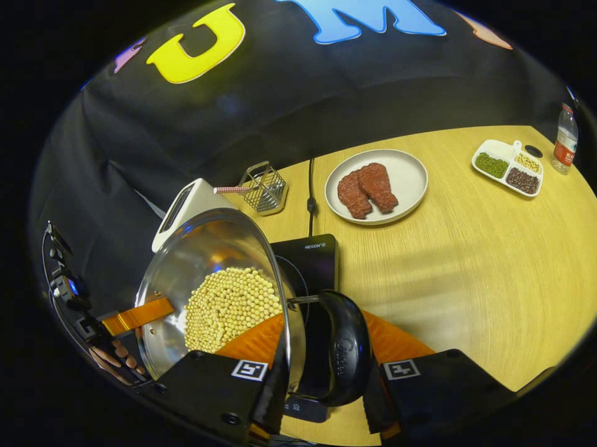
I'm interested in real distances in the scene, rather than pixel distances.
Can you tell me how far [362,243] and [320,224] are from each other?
0.103 m

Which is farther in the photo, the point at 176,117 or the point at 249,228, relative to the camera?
the point at 176,117

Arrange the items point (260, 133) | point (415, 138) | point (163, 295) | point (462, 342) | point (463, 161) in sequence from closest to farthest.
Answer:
point (462, 342)
point (163, 295)
point (463, 161)
point (415, 138)
point (260, 133)

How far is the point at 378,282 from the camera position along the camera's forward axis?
0.270 m

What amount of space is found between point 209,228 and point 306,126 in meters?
0.428

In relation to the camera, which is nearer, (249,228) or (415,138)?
(249,228)

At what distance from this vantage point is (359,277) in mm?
292

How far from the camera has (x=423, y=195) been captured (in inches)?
11.18

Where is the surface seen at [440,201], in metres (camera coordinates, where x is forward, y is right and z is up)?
(0.287, 0.250, 0.047)

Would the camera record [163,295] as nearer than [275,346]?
No

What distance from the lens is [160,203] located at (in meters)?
0.770

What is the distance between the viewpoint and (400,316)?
8.67 inches

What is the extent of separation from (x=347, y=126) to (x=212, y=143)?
416 millimetres

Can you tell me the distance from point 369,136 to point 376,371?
571 millimetres

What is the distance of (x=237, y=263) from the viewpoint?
231mm

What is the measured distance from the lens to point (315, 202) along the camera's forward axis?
0.415m

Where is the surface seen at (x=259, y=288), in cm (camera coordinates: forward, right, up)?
(19.9, -4.3, -7.8)

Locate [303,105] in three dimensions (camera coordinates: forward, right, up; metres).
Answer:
(0.433, 0.002, 0.347)

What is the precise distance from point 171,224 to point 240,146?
33.6 centimetres

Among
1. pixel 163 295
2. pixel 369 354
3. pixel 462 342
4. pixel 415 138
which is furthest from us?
pixel 415 138

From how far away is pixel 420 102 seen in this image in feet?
1.146

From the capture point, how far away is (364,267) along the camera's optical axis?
0.298 metres

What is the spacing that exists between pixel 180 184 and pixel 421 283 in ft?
2.842
